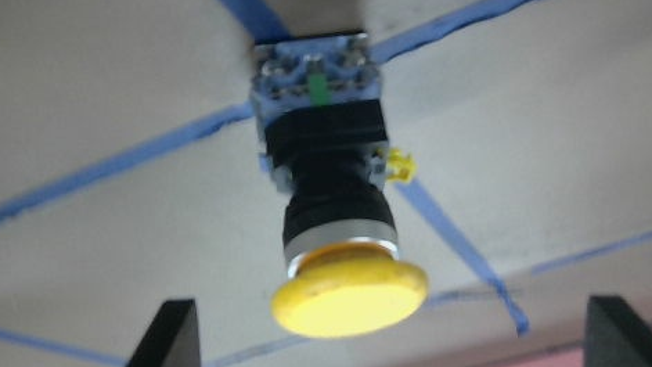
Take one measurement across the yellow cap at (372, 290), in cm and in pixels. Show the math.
True span: about 3.6 cm
Edges: (277, 290), (427, 290)
Span in the image = 427 - 277 = 150 px
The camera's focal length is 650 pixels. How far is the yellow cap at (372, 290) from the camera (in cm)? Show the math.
Distance from the camera = focal length * true span / span in the image = 650 * 3.6 / 150 = 15.6 cm
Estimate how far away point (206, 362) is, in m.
0.452
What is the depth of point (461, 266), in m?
0.367
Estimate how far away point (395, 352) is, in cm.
51.1
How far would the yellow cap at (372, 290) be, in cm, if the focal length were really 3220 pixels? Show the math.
Distance from the camera = focal length * true span / span in the image = 3220 * 3.6 / 150 = 77.3 cm
